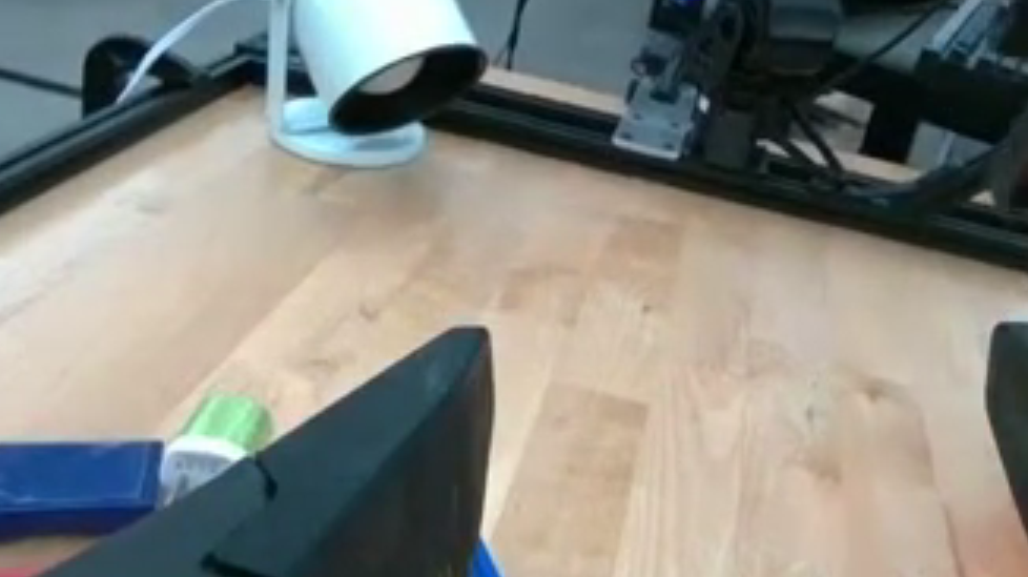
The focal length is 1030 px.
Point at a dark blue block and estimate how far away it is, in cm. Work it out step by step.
Location: (39, 487)
Edges: (55, 441), (60, 533)
Size in the image = sqrt((60 - 55)^2 + (533 - 441)^2) = 92 px
Physical size: about 3.3 cm
Depth = focal length * physical size / size in the image = 1030 * 3.3 / 92 = 36.9 cm
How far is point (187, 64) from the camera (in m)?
0.690
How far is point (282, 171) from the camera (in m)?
0.639
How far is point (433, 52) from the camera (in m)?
0.625
